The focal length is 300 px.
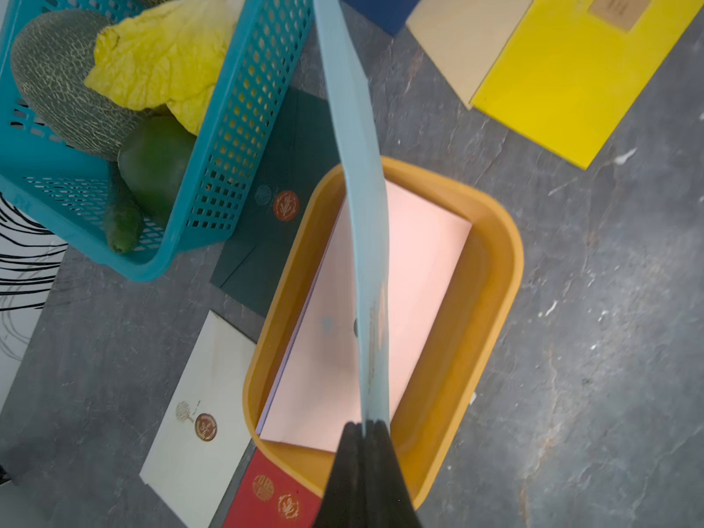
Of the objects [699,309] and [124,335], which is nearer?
[699,309]

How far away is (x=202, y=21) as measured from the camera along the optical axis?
9.24 inches

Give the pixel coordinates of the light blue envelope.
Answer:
(357,160)

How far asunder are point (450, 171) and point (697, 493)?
0.300 meters

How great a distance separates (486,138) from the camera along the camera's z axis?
0.847 ft

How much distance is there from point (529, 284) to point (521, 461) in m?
0.143

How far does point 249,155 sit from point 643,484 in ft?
1.390

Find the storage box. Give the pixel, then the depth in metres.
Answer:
(504, 255), 0.214 metres

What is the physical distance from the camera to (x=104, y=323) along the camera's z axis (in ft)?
1.280

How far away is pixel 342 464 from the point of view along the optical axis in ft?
0.238

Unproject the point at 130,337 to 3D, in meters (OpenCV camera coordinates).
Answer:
(-0.275, 0.086, 0.377)

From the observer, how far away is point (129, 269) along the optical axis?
0.235 metres

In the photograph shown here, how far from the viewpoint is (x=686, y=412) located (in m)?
0.213

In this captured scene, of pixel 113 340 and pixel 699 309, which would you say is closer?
pixel 699 309

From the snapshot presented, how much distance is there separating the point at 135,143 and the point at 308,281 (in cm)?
17.9

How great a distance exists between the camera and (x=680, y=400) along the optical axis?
21.5 centimetres

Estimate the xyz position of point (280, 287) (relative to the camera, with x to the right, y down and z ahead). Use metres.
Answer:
(-0.057, 0.018, 0.241)

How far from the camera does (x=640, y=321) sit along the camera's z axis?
8.78 inches

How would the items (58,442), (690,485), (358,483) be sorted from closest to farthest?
(358,483), (690,485), (58,442)
